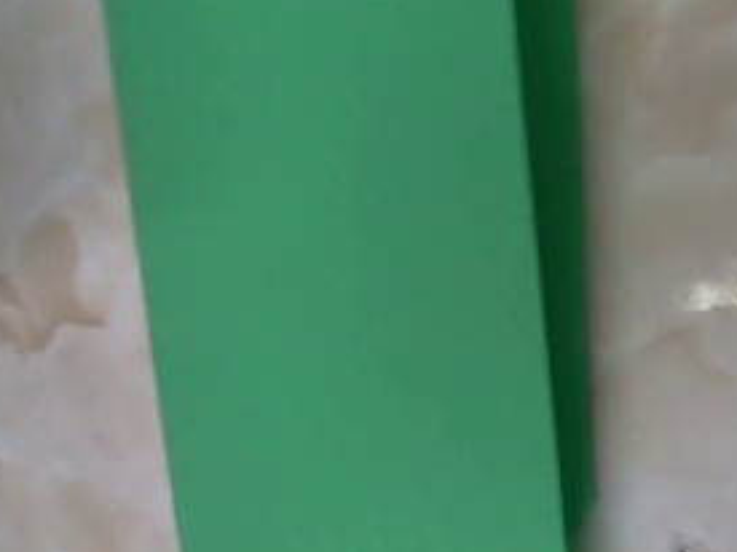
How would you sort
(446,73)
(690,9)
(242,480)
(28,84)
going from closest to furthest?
1. (690,9)
2. (446,73)
3. (242,480)
4. (28,84)

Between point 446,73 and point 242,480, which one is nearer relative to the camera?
point 446,73

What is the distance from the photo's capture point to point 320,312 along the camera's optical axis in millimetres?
175

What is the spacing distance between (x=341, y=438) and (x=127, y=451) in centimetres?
6.5

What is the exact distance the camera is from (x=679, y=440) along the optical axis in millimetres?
131

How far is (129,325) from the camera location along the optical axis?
0.216m

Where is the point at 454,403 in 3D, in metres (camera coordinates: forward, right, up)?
(0.157, 0.013, -0.019)

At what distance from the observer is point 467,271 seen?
153 millimetres

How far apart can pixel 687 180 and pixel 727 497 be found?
0.040m

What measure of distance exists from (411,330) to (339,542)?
1.65 inches

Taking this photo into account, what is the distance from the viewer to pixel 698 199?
0.416 ft

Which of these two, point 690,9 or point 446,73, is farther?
point 446,73

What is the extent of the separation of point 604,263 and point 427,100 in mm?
37

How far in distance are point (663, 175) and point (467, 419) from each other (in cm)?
4.8

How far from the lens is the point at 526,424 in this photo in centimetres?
14.8

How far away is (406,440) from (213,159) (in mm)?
62

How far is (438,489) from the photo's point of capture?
16.1cm

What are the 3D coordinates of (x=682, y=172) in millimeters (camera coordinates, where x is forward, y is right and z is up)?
(128, 39, 13)

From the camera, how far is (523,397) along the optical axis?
5.82 inches

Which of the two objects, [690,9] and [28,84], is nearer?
[690,9]

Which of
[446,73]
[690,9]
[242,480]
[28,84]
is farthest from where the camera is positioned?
[28,84]

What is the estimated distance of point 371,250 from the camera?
0.166m

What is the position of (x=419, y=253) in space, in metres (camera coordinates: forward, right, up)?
(0.159, 0.008, 0.003)
